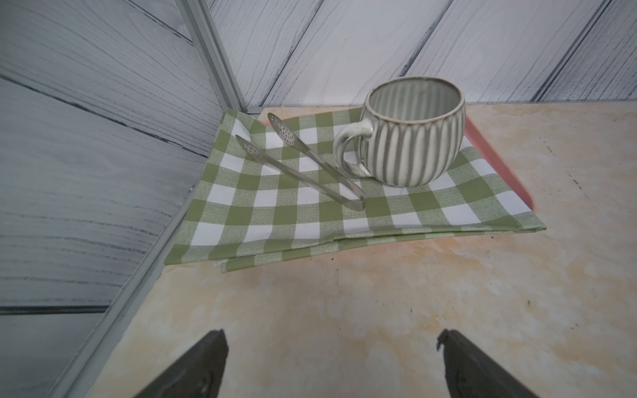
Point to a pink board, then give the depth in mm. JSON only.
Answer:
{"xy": [496, 165], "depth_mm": 237}

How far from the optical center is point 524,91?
0.34 meters

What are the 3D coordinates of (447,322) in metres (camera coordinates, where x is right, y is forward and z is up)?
(0.089, 0.163, -0.077)

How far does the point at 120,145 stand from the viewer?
25.2 centimetres

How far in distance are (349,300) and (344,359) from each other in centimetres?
3.8

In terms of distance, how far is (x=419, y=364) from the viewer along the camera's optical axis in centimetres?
15.0

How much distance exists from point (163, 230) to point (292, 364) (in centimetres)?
25.8

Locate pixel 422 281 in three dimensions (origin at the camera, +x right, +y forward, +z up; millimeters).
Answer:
(80, 182, -54)

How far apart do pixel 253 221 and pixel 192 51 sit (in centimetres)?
29.6

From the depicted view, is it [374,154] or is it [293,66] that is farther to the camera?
[293,66]

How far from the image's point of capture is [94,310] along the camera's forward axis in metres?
0.23

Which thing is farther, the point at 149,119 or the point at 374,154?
the point at 149,119

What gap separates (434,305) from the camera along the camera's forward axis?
171 millimetres

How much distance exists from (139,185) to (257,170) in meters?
0.15

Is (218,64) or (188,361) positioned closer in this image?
(188,361)

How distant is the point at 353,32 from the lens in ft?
1.05

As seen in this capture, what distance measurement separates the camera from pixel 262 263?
0.18 metres

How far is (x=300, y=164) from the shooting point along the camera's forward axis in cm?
27.2
